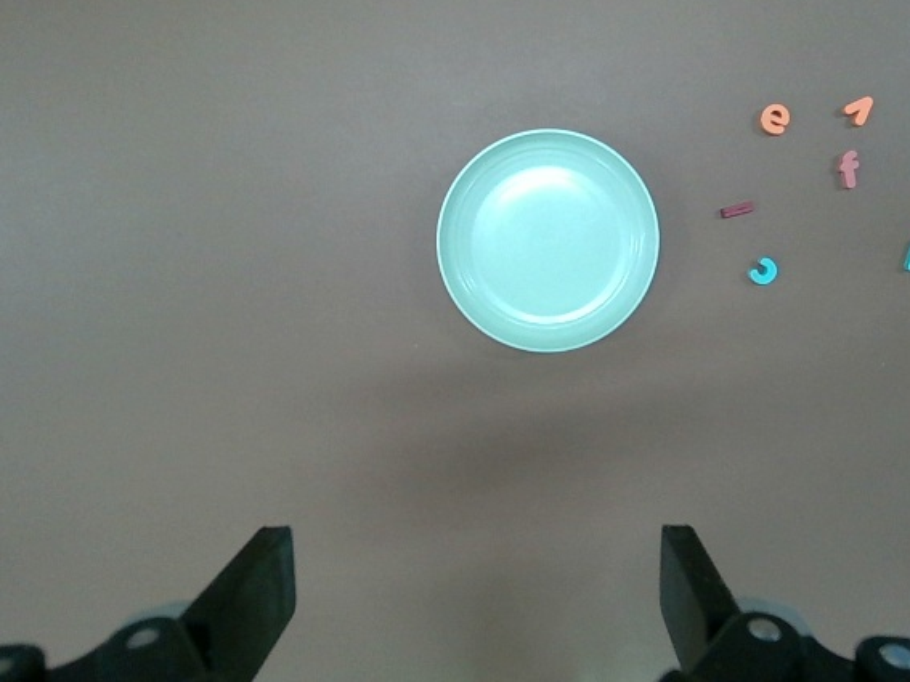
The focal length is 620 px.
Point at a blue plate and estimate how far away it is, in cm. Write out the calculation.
Location: (548, 241)
Edges: (448, 290), (647, 191)
Size in the image = √((647 - 448)² + (290 - 191)²) = 222 px
Real size ≈ 19.6 cm
Distance = focal length × real size / size in the image = 620 × 19.6 / 222 = 54.7 cm
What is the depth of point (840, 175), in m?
0.57
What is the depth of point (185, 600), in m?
0.63
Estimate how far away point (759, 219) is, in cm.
57.5
